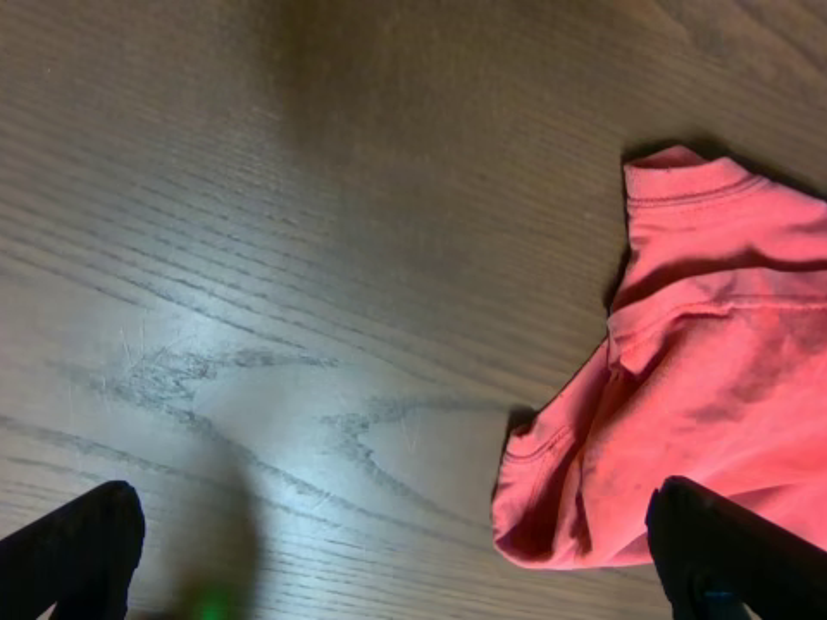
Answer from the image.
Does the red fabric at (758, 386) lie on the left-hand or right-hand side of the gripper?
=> Should be right.
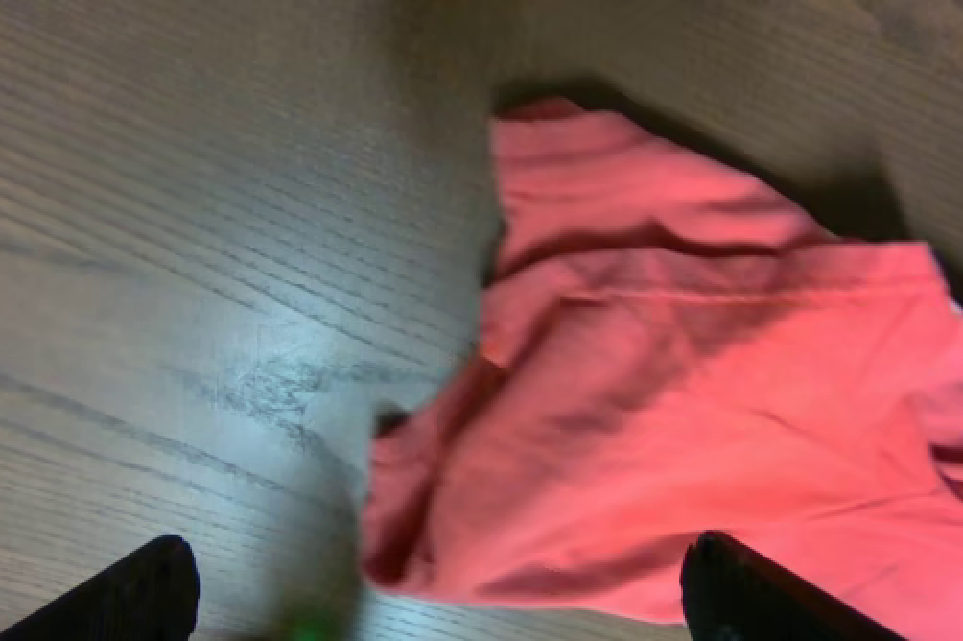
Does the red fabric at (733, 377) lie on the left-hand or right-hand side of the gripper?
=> Should be right.
